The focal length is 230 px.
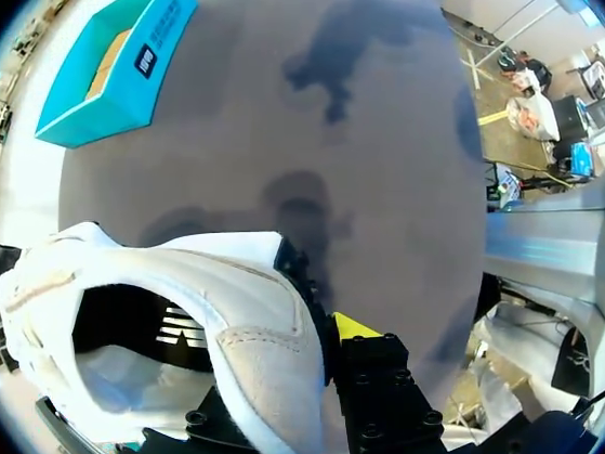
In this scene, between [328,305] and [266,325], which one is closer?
[266,325]

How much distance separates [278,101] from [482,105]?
1.704 metres

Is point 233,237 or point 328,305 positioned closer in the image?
point 233,237

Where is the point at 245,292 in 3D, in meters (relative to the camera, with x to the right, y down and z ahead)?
(-0.021, 0.024, 0.080)

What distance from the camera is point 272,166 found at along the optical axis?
1.087 ft

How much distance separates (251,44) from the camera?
323mm

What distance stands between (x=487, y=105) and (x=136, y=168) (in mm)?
2022

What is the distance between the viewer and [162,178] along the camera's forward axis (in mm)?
328

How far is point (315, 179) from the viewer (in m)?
0.333

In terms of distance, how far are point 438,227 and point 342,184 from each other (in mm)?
183

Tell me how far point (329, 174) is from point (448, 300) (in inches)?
12.30

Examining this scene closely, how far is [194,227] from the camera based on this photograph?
0.331 meters

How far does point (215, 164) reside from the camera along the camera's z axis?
1.080 ft

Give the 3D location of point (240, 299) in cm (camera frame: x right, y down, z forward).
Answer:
(-2.2, 2.6, 7.7)

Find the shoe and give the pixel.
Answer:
[187, 328]

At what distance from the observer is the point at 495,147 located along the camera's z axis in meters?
1.127

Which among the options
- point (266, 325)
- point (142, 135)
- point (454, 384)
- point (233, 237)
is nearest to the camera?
point (266, 325)

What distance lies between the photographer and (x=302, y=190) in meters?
0.333
